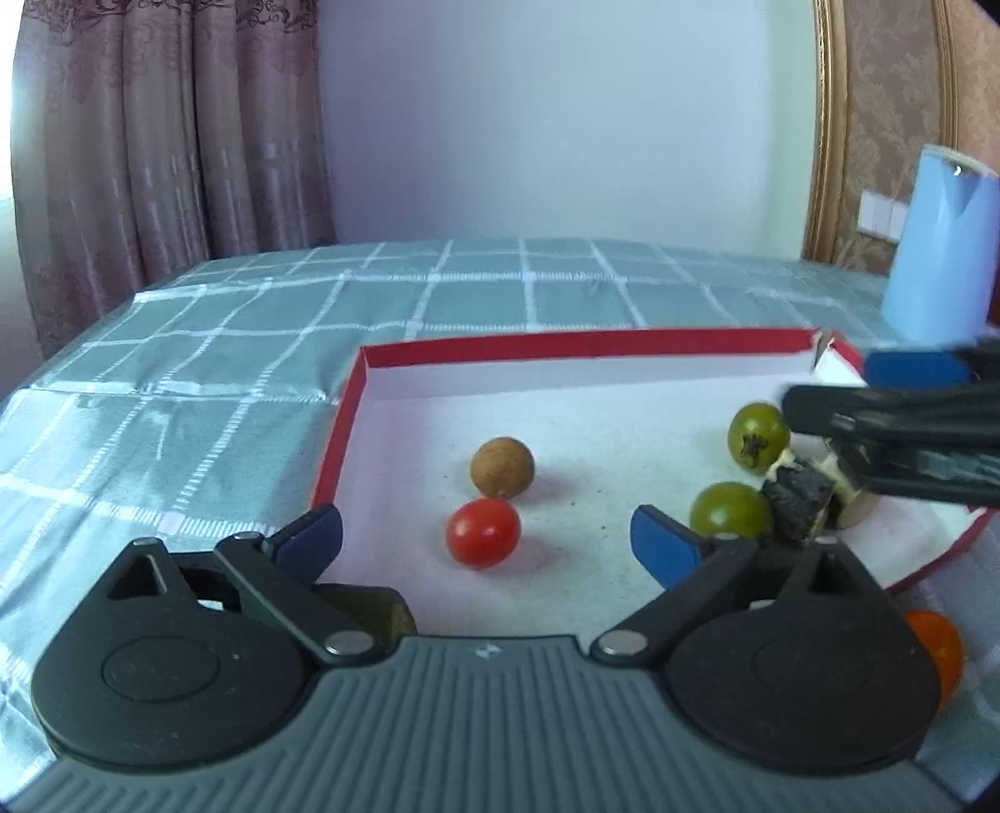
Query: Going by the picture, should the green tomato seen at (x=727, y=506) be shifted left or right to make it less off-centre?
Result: left
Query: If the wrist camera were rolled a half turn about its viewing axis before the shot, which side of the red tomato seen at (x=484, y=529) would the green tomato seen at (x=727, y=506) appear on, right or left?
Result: left
